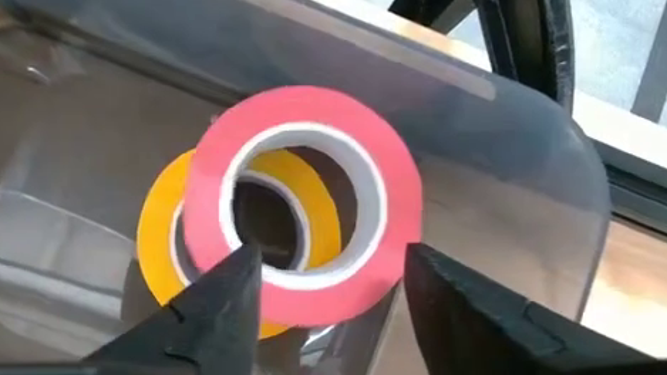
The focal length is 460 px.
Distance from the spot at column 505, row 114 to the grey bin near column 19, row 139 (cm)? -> Around 16.2 centimetres.
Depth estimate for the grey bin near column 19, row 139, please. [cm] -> 15.3 centimetres or so.
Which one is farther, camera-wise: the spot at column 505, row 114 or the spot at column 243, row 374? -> The more distant is the spot at column 505, row 114.
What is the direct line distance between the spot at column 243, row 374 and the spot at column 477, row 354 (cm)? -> approx 4.2 centimetres
